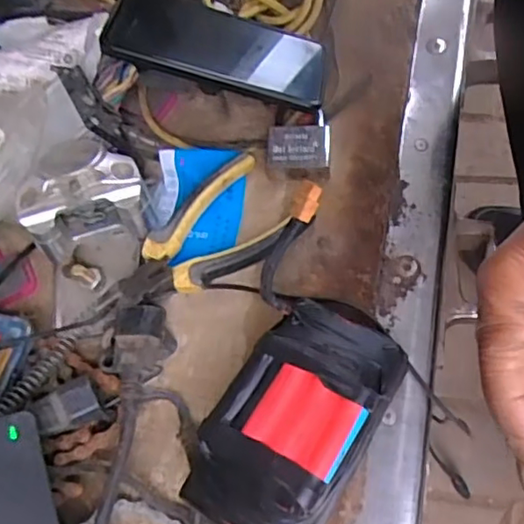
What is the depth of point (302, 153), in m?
0.436
